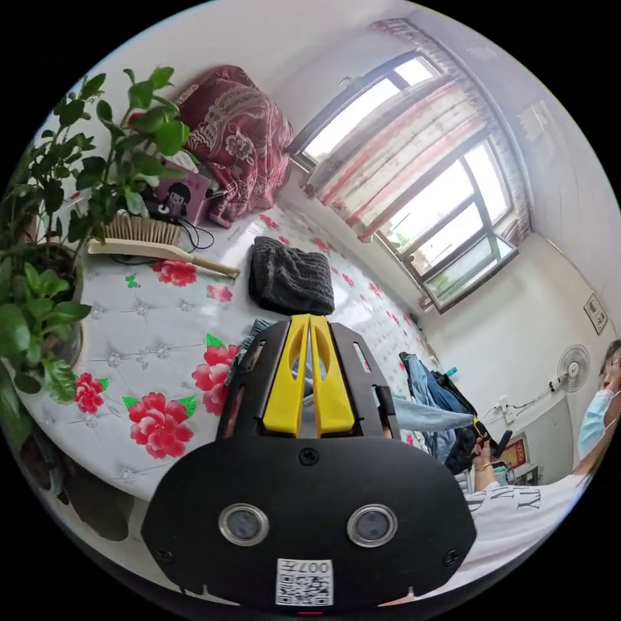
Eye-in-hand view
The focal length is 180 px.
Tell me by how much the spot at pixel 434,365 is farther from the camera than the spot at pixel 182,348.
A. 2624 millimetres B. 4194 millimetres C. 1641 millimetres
C. 1641 millimetres
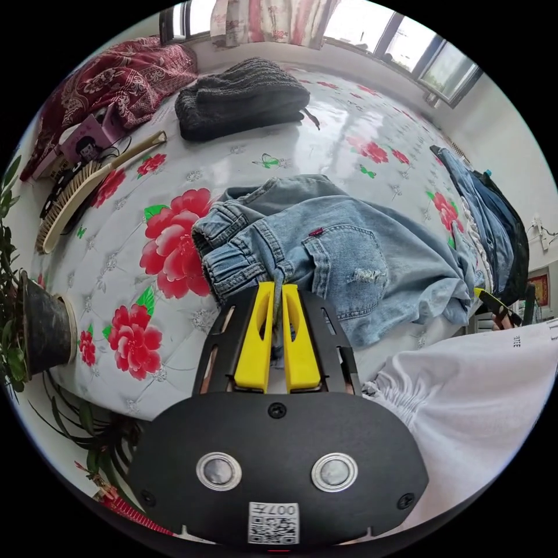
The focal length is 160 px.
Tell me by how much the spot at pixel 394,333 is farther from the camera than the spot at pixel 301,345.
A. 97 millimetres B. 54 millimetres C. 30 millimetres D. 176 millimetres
D. 176 millimetres
